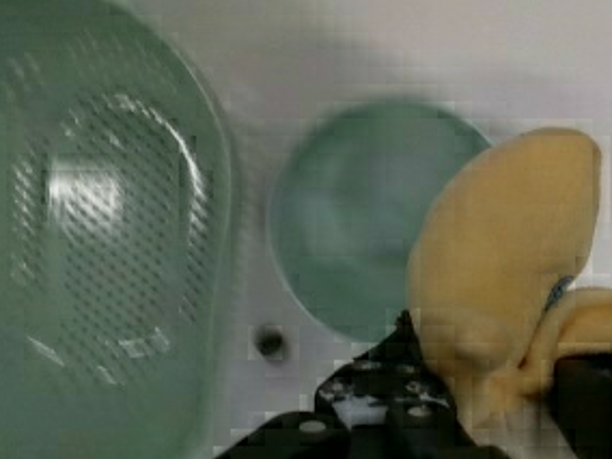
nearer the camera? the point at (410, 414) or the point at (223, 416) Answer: the point at (410, 414)
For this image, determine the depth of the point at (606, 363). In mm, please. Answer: about 136 millimetres
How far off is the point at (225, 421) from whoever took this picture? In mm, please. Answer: about 352 millimetres
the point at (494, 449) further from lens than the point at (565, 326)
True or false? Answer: false
